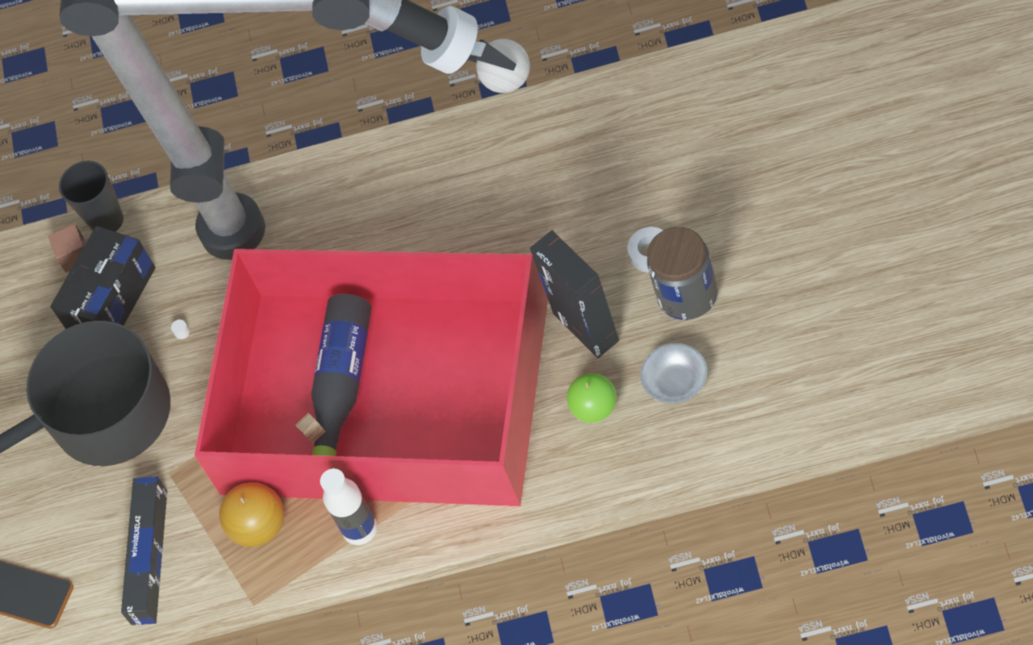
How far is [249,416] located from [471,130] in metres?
0.509

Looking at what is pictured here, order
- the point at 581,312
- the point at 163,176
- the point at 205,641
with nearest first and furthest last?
1. the point at 581,312
2. the point at 205,641
3. the point at 163,176

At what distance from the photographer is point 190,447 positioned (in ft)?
11.900

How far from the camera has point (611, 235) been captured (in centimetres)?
366.4

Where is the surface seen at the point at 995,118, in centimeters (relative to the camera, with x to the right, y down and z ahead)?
(63.3, -26.9, 364.2)

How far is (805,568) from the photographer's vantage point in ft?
14.202

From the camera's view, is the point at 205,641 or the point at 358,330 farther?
the point at 205,641

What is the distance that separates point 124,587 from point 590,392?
0.640 metres

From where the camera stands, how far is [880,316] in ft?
11.592

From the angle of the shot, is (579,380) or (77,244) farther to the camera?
(77,244)

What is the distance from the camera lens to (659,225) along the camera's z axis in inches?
144.01

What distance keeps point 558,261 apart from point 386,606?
1144mm

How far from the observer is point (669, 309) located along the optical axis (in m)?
3.562

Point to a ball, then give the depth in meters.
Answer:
[502,75], 3.406 meters

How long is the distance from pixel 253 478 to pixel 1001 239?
1.009 m

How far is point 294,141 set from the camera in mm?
4895

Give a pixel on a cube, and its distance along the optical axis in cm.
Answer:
(67, 246), 376.5 cm

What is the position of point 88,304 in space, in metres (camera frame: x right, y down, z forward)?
(-0.570, -0.024, 3.668)

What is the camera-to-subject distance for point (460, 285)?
3617 mm
